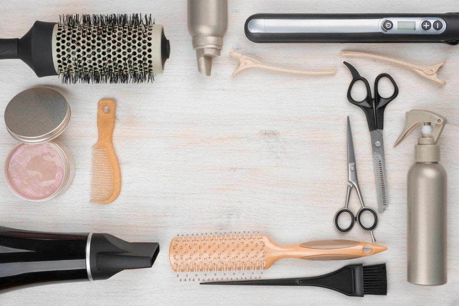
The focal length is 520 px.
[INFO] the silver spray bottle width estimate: 4 centimeters
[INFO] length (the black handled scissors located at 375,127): 17 centimeters
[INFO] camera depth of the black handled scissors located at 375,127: 60 centimeters
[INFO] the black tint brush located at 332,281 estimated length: 21 centimeters
